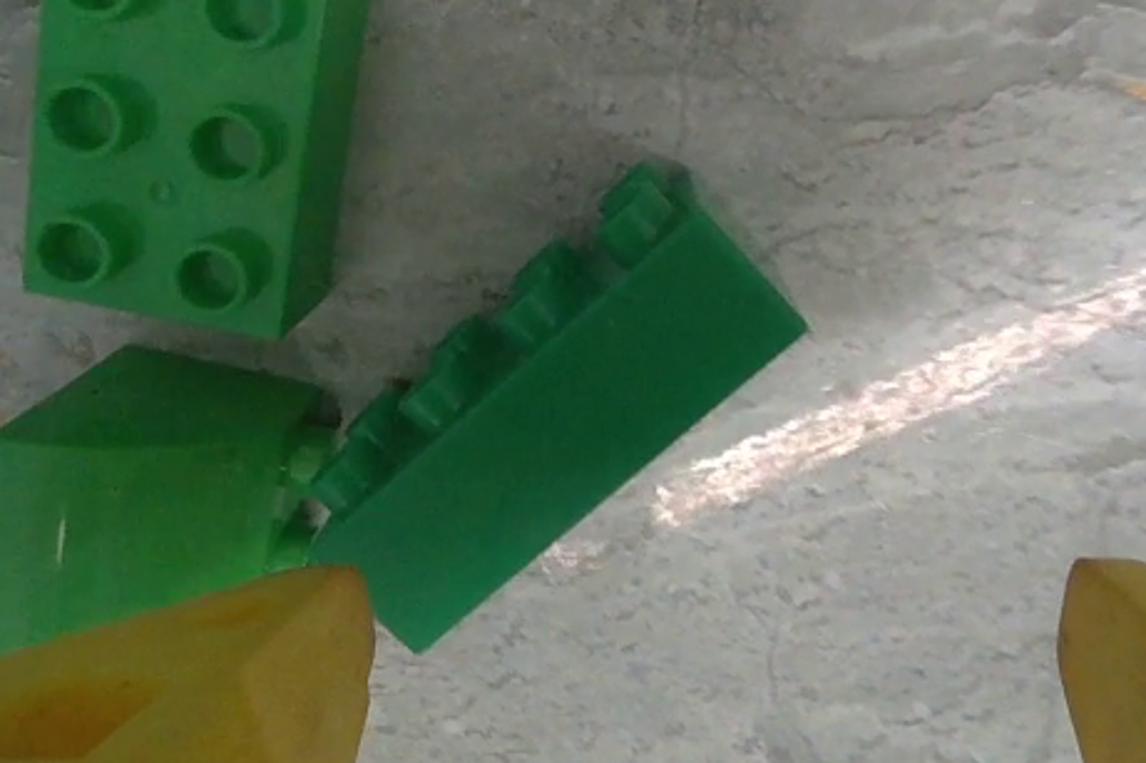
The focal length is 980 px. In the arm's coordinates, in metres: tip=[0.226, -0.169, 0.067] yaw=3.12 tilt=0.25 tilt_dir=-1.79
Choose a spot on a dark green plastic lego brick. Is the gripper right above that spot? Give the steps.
Dark green plastic lego brick: pixel (197, 48)
Going straight down, the gripper lands at: (693, 407)
Offset right in the image ~ -0.058 m
Offset up in the image ~ 0.054 m
Image right, in the arm's axes = (cos(yaw), sin(yaw)) = (cos(3.12), sin(3.12)) = (-1.000, 0.022)
Image up, in the arm's axes = (-sin(yaw), cos(yaw)) = (-0.022, -1.000)
Move = offset right * image right + offset up * image up = -0.058 * (-1.000, 0.022) + 0.054 * (-0.022, -1.000) = (0.057, -0.055) m
New position = tip + move = (0.226, -0.169) + (0.057, -0.055) = (0.283, -0.224) m
Length of the move = sqrt(0.057**2 + (-0.055)**2) = 0.079 m
Lined up (within 0.02 m)? 0.079 >= 0.02, so no
